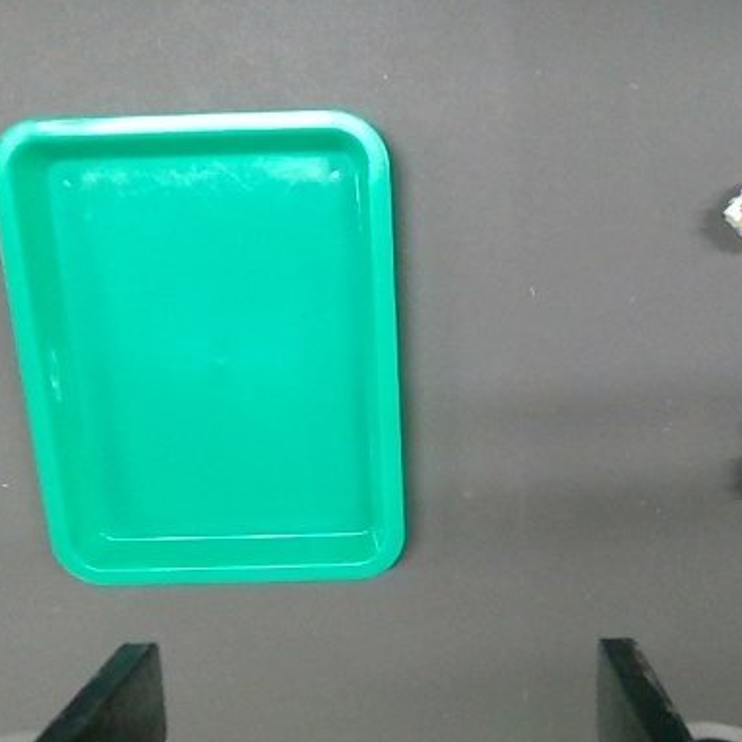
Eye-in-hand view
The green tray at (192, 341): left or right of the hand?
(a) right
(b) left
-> (b)
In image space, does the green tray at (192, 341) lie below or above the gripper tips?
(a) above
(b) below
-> (a)
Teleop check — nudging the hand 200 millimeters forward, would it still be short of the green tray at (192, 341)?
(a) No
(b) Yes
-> (b)
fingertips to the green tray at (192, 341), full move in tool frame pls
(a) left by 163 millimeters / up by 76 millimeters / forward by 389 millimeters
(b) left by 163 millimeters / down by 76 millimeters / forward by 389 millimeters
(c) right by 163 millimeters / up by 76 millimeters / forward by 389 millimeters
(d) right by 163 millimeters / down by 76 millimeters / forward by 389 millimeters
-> (a)
